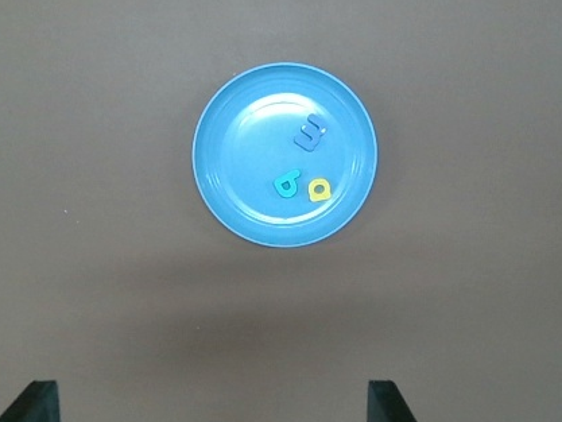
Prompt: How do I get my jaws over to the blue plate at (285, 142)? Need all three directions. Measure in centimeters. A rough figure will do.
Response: right: 5, up: 8, forward: 42

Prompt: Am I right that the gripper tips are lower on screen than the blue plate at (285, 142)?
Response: yes

